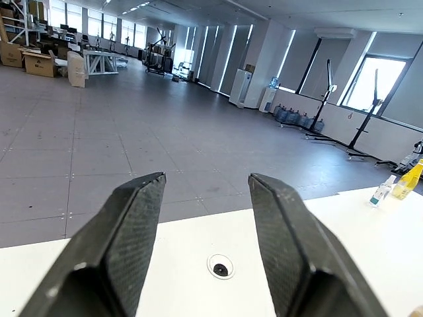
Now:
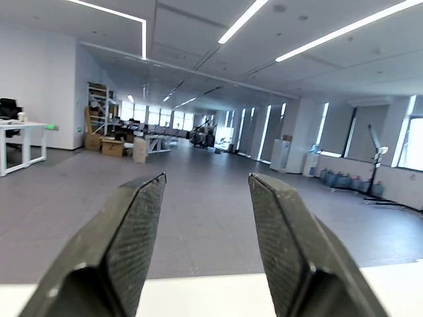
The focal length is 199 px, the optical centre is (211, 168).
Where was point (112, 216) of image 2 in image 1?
on the gripper
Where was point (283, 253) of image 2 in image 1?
on the gripper
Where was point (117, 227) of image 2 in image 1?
on the gripper
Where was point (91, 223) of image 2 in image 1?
on the gripper
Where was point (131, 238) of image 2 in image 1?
on the gripper
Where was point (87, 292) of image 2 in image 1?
on the gripper
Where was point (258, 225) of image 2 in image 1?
on the gripper
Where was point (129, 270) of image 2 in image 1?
on the gripper
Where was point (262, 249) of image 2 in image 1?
on the gripper
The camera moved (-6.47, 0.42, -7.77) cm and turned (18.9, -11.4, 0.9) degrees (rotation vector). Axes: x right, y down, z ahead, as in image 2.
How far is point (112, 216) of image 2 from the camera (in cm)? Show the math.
Same point in image 1: it moves with the camera, so can't triangulate
Depth ≈ 6.1 cm
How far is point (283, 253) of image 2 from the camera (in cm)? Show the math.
Same point in image 1: it moves with the camera, so can't triangulate
Depth ≈ 6.1 cm
